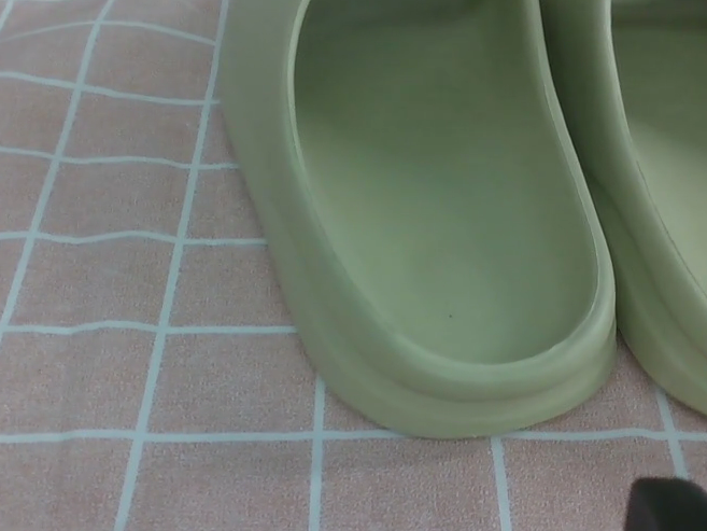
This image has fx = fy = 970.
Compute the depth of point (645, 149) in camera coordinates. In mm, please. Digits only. 320
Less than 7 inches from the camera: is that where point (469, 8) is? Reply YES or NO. NO
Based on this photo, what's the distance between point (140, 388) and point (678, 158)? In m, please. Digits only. 0.185
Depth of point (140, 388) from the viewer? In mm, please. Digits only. 272
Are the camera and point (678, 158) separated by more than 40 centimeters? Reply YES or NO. NO
